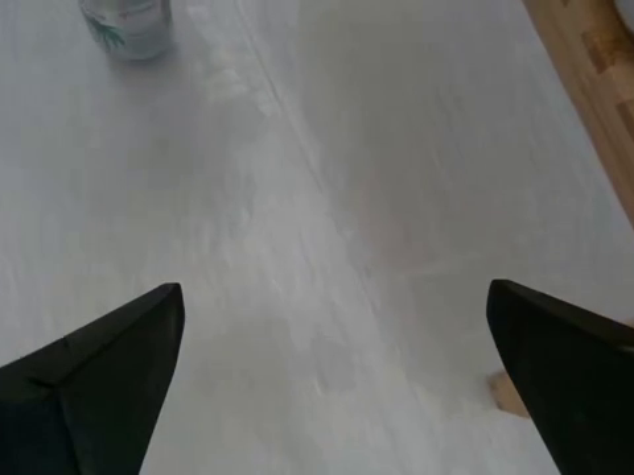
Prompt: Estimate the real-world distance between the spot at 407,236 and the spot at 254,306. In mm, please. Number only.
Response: 115

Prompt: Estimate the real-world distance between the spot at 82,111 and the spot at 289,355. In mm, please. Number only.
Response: 221

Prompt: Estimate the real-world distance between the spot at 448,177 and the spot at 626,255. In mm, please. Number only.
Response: 140

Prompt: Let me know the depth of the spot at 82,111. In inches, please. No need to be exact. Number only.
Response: 11

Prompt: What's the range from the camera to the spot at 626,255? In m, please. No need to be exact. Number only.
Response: 0.32

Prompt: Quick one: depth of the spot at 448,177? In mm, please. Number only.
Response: 315

